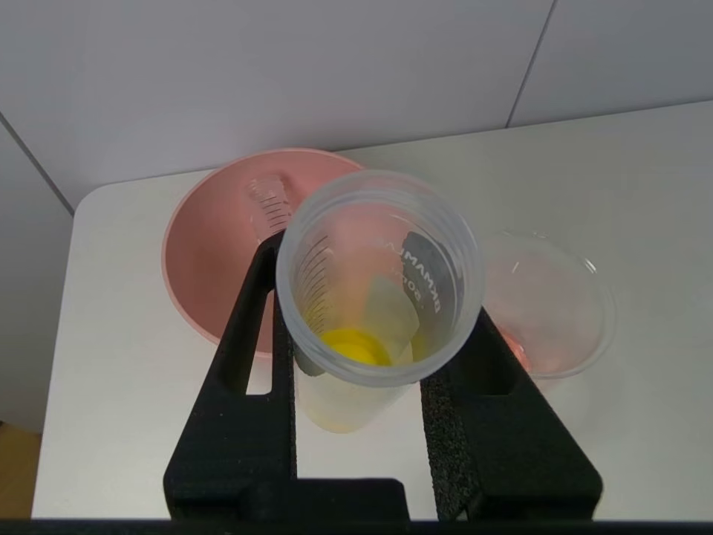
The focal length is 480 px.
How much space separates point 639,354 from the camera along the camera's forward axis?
341 millimetres

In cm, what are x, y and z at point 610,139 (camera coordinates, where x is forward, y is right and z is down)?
(43.7, 21.9, -11.1)

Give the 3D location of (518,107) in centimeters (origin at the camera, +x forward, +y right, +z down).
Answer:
(42.8, 13.8, -13.8)

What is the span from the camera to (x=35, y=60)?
0.951ft

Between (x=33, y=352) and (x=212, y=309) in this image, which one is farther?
(x=33, y=352)

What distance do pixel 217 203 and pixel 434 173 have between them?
0.620 feet

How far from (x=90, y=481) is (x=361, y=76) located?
0.337 metres

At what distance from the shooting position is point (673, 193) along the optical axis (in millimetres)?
410

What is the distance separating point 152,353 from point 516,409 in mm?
304

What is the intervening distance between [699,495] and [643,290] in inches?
5.25

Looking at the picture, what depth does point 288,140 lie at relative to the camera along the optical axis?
0.401m

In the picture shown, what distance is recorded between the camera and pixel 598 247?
38.2 centimetres

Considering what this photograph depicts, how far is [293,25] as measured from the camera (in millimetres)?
316

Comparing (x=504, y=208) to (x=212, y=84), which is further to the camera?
(x=504, y=208)

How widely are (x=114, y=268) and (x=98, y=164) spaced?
0.091 metres

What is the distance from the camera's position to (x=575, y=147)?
1.414 ft

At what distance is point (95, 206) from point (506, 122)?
0.369 m

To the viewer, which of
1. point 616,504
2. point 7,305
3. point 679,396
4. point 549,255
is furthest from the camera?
point 7,305

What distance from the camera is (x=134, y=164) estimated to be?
1.263 ft

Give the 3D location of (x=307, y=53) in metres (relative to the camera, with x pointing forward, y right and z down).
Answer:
(0.335, -0.035, -0.152)

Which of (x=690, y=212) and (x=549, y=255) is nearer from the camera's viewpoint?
(x=549, y=255)

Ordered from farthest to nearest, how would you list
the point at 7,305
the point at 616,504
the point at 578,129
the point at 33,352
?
the point at 33,352 → the point at 7,305 → the point at 578,129 → the point at 616,504

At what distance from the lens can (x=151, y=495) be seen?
0.284 meters
